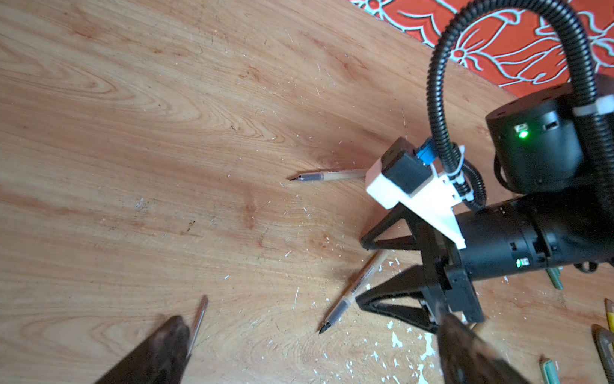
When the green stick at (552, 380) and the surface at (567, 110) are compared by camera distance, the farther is the green stick at (552, 380).
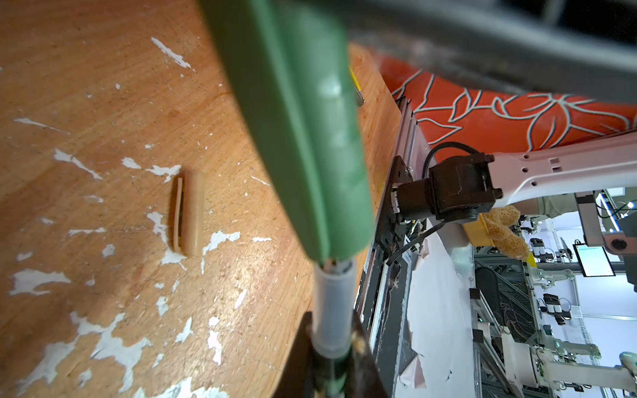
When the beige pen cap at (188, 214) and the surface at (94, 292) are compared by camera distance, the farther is the beige pen cap at (188, 214).
